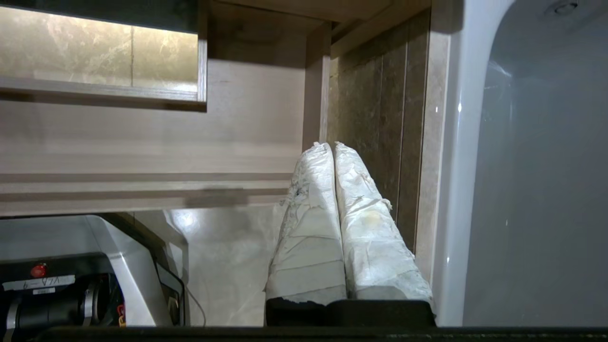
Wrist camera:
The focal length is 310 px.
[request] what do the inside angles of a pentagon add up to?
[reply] they add up to 540 degrees.
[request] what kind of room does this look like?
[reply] looks like a bathroom
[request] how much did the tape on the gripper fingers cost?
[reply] can't tell from the photo
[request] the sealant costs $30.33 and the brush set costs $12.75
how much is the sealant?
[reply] $30.33
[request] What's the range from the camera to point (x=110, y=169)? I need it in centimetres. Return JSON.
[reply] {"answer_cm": 66.8}
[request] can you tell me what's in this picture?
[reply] two gripper fingers wrapped in whitish tape reach into view, with a smooth white tub on the right, pale panels and brown tiles behind, and a grey and black machine in the lower left.
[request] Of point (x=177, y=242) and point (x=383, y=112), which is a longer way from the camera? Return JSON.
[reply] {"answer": "point (x=177, y=242)"}
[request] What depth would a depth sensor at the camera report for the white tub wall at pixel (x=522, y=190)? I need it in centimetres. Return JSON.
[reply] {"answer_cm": 101.0}
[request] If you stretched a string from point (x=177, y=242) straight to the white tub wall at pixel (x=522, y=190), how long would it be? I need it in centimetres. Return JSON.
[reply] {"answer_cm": 113.8}
